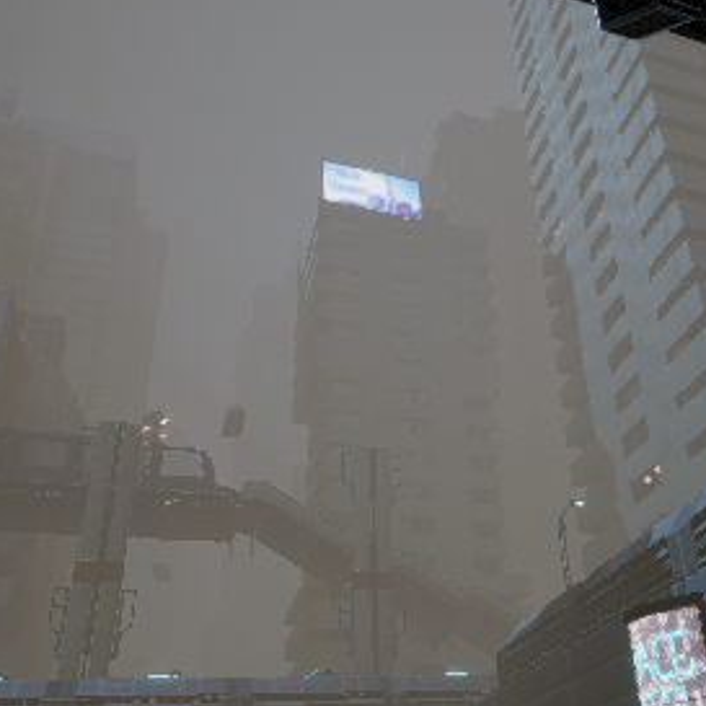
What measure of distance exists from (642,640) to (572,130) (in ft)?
171

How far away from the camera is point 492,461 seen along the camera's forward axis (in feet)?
232

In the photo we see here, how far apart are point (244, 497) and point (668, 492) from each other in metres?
24.6

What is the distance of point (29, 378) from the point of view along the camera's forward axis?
79.8 meters

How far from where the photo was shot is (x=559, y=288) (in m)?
60.4

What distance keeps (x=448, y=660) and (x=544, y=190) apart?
37.3m

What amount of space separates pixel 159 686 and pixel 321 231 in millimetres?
53658

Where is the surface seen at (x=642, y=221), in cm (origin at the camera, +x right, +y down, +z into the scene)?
(1803, -818, 4938)

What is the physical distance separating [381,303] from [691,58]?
3385cm

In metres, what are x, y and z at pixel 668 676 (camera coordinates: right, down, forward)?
(7.22, 7.42, 17.42)

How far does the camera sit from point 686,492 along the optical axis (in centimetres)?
4051

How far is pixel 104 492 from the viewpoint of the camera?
46.7 meters

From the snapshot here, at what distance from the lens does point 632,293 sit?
4931 centimetres

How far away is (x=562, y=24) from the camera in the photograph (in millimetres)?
67127

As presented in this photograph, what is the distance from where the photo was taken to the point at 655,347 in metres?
45.7

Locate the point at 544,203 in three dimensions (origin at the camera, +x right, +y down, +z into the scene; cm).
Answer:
(1567, -1197, 6576)

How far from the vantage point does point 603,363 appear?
2037 inches
